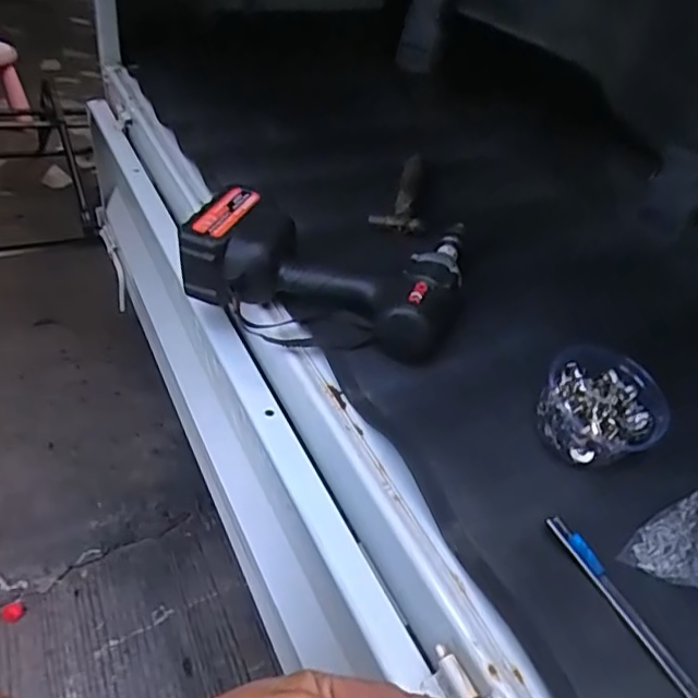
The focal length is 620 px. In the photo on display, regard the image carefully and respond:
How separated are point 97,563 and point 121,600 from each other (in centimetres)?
9.3

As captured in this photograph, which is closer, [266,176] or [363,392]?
[363,392]

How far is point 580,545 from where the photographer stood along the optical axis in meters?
0.414

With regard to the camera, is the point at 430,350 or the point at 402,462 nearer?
the point at 402,462

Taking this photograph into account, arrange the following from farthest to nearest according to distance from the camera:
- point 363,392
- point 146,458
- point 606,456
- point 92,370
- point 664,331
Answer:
1. point 92,370
2. point 146,458
3. point 664,331
4. point 363,392
5. point 606,456

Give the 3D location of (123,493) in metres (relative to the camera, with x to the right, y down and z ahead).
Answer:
(-0.452, 0.290, 1.242)

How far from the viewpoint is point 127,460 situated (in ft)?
4.226

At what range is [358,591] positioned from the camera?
0.452 metres

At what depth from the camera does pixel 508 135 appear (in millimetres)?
1018

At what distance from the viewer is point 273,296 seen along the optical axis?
589mm

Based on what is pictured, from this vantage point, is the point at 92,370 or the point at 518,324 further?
the point at 92,370

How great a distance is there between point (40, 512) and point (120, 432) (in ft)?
0.705

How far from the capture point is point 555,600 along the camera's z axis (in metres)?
0.397

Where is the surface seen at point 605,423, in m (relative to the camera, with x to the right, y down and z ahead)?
(0.191, 0.055, 0.460)

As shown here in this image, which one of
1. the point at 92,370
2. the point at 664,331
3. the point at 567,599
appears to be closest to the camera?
the point at 567,599

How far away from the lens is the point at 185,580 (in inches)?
46.30

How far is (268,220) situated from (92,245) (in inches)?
53.07

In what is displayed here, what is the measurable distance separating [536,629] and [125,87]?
98.8 centimetres

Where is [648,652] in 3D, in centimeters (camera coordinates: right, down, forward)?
(18.4, 18.6, 37.9)

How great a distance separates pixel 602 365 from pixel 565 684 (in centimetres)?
24.0

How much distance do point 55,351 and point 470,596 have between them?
1.332 meters

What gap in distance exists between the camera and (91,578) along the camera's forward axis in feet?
3.866

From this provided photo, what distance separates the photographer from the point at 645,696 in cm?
36.2
